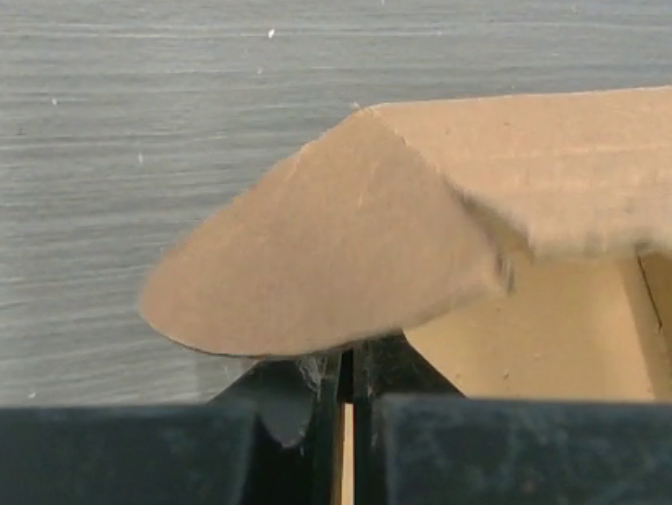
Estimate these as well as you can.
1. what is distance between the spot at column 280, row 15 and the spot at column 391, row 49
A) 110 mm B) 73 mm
B)
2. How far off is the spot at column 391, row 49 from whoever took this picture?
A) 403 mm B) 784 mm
A)
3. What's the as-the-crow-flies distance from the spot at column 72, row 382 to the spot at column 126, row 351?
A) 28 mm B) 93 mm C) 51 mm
A)
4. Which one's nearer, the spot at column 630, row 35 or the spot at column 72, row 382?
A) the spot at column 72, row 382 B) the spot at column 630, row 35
A)
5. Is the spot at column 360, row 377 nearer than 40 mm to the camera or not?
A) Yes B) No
B)
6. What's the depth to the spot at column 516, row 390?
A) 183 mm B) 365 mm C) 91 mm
B)
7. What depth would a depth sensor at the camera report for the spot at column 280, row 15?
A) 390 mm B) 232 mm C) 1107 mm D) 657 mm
A)
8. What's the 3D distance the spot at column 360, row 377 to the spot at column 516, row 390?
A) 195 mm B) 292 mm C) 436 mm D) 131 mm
B)
